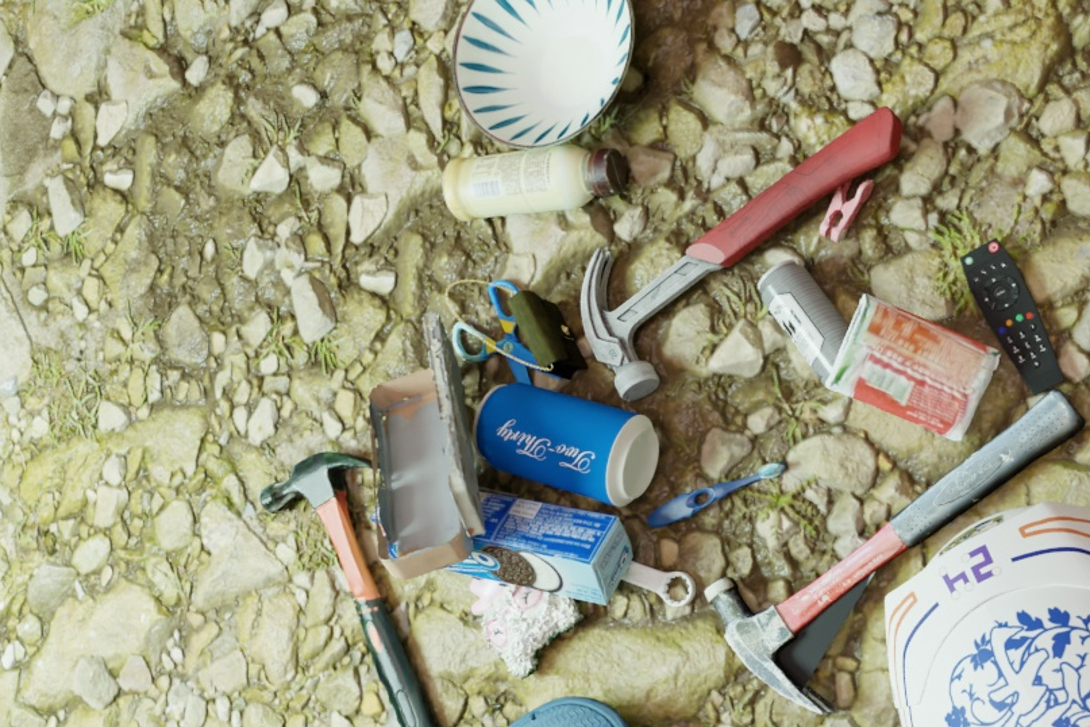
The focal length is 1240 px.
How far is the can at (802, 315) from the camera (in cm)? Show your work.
Opposite edges: (761, 277), (832, 371)
True span ≈ 9.5 cm
Span in the image = √((832 − 761)² + (371 − 277)²) = 118 px
Depth = focal length × true span ÷ span in the image = 1240 × 9.5 ÷ 118 = 99.8 cm
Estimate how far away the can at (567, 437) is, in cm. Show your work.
Opposite edges: (477, 417), (656, 467)
True span ≈ 15.8 cm
Span in the image = √((656 − 477)² + (467 − 417)²) = 186 px
Depth = focal length × true span ÷ span in the image = 1240 × 15.8 ÷ 186 = 105.3 cm
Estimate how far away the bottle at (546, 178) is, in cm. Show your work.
Opposite edges: (442, 194), (628, 168)
True span ≈ 16.6 cm
Span in the image = √((628 − 442)² + (194 − 168)²) = 188 px
Depth = focal length × true span ÷ span in the image = 1240 × 16.6 ÷ 188 = 109.5 cm
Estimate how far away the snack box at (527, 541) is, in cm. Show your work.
Opposite edges: (473, 538), (628, 571)
True span ≈ 13.6 cm
Span in the image = √((628 − 473)² + (571 − 538)²) = 158 px
Depth = focal length × true span ÷ span in the image = 1240 × 13.6 ÷ 158 = 106.7 cm
